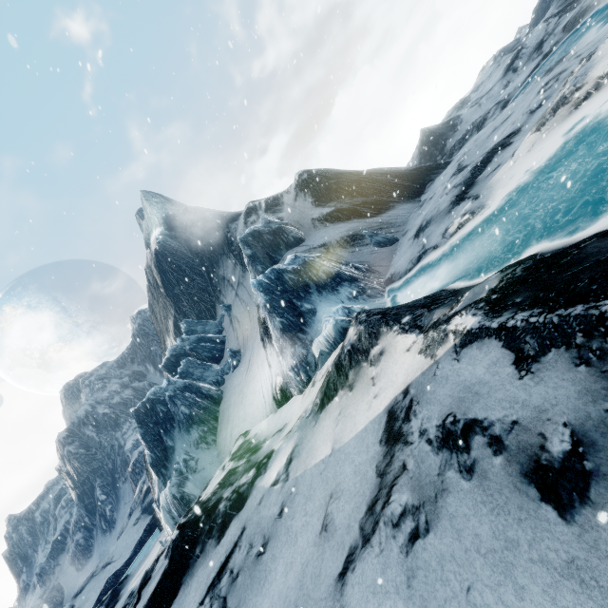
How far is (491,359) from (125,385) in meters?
74.8

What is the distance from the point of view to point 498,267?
7.49 metres

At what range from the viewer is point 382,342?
25.9ft

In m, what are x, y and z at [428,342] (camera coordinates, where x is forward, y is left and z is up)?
(5.72, -2.35, -0.72)

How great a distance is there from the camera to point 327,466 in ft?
22.5

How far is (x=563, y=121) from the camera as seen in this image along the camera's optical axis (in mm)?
9820

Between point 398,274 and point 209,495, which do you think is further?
point 398,274

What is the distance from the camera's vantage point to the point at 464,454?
3.50m

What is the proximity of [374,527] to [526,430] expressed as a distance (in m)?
2.43

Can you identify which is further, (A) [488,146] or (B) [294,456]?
(A) [488,146]

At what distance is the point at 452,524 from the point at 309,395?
29.3 feet

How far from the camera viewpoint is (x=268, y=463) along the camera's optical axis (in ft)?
32.4

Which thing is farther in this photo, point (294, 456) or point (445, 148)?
point (445, 148)

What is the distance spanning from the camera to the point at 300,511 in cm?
665

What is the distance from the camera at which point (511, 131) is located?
1413 centimetres

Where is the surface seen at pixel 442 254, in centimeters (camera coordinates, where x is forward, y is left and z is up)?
(1165, -530, 191)

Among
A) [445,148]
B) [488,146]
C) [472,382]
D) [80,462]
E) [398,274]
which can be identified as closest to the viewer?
[472,382]

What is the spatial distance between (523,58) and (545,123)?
2768 centimetres

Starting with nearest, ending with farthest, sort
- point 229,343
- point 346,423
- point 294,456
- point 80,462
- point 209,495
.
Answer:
point 346,423 < point 294,456 < point 209,495 < point 229,343 < point 80,462

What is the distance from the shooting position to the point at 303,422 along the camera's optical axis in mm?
9711

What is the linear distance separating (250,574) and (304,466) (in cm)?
237

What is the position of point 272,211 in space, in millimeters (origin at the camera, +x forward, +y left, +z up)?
(33000, 3455, 10055)

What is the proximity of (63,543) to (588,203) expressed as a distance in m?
84.2
